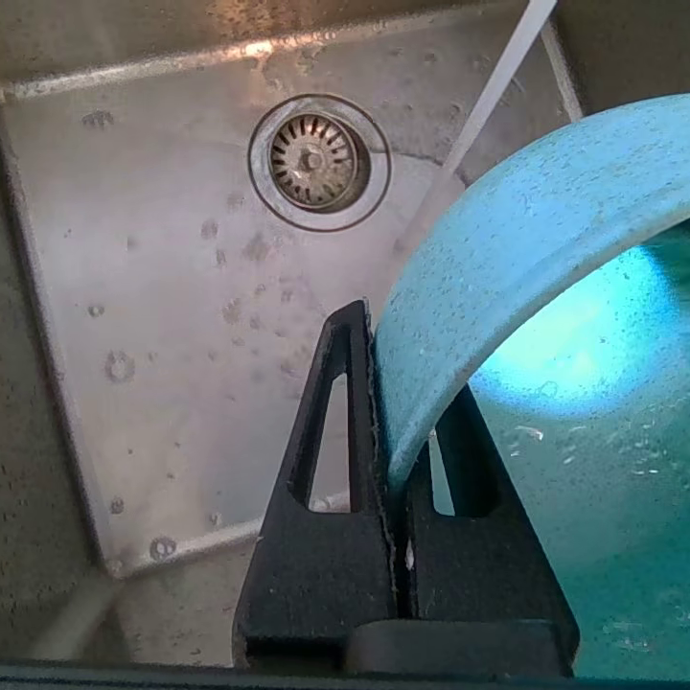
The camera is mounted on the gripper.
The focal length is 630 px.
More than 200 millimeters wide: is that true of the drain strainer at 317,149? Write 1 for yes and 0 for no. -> 0
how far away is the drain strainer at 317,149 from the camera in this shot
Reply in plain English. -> From the viewpoint of this photo, the drain strainer at 317,149 is 520 millimeters away.
